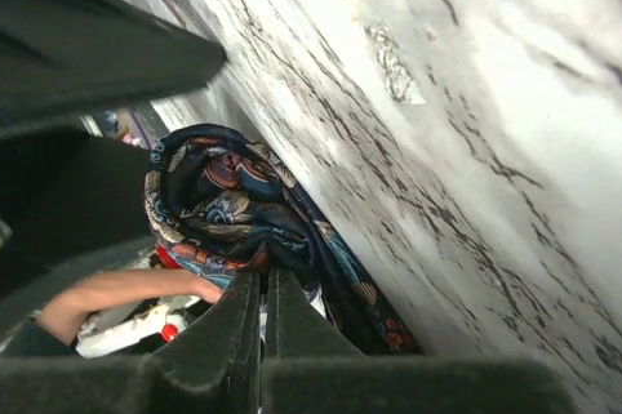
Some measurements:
Q: Which side would I find the fabric located at 227,208 on relative to my fingers, left or right?
(A) right (B) left
A: B
Q: What forward distance along the gripper's axis separates the fingertips from the fabric located at 227,208?
A: 0.6 centimeters
